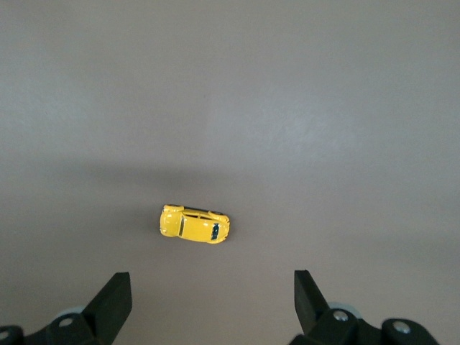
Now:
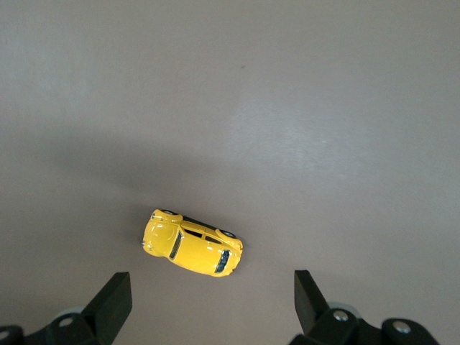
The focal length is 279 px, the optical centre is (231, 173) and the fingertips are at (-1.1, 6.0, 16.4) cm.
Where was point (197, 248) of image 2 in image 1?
[195, 225]
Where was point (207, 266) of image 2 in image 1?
[205, 236]
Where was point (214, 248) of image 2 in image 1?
[208, 223]
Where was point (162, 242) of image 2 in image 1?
[172, 226]
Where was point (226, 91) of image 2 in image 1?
[196, 115]
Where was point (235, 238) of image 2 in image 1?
[222, 215]
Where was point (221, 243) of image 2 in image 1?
[212, 219]
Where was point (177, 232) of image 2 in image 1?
[181, 217]
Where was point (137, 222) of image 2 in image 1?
[153, 216]
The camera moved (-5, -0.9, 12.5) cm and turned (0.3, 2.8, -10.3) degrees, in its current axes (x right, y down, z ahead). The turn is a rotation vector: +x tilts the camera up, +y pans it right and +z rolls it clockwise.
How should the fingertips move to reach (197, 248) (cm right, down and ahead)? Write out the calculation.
In image 1: (195, 225)
Lens distortion: small
Without the rotation = (195, 225) rotated by (-0.3, -2.8, 10.3) degrees = (172, 218)
Disparity in y = 218 − 248 = -30 px
Pixels from centre = 218 − 173 = 45 px
Depth = (focal length × move down − pixels from centre × move ahead) / disparity = (279 × (-0.9) − 45 × 12.5) / (-30) = (-251.1 − 562.5) / (-30) = -813.6 / (-30) = 27.1 cm
Right of the camera = (x − centre x) × depth / focal length = (197 − 231) × 27.1 / 279 = -3.3 cm
Down from the camera = (y − centre y) × depth / focal length = (248 − 173) × 27.1 / 279 = 7.3 cm
From the fingertips = (right, down, depth) − fingertips = (-3.3, 7.3, 27.1) − (-1.1, 6.0, 16.4) = (-2.2, 1.3, 10.7) cm
Between the fingers? no
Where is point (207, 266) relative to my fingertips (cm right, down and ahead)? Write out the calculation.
In image 1: (205, 236)
Lens distortion: small
Without the rotation = (205, 236) rotated by (-0.3, -2.8, 10.3) degrees = (180, 231)
Disparity in y = 231 − 266 = -35 px
Pixels from centre = 231 − 173 = 58 px
Depth = (focal length × move down − pixels from centre × move ahead) / disparity = (279 × (-0.9) − 58 × 12.5) / (-35) = (-251.1 − 725) / (-35) = -976.1 / (-35) = 27.9 cm
Right of the camera = (x − centre x) × depth / focal length = (207 − 231) × 27.9 / 279 = -2.4 cm
Down from the camera = (y − centre y) × depth / focal length = (266 − 173) × 27.9 / 279 = 9.3 cm
From the fingertips = (right, down, depth) − fingertips = (-2.4, 9.3, 27.9) − (-1.1, 6.0, 16.4) = (-1.3, 3.3, 11.5) cm
Between the fingers? no
